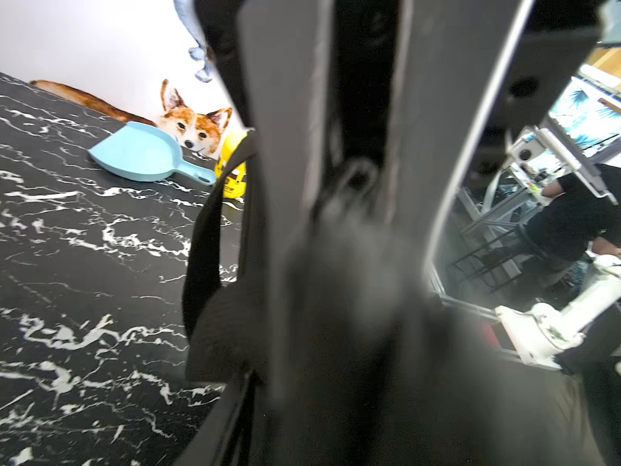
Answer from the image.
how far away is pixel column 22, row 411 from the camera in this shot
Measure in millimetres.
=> That's 242 mm.
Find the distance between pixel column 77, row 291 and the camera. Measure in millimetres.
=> 315 mm from the camera.
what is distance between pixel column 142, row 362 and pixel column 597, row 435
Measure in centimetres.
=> ~101.2 cm
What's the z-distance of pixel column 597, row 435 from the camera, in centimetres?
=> It's 66.9 cm away.
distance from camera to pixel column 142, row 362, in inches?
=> Looks like 12.3 in.
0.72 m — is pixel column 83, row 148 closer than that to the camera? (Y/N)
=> Y
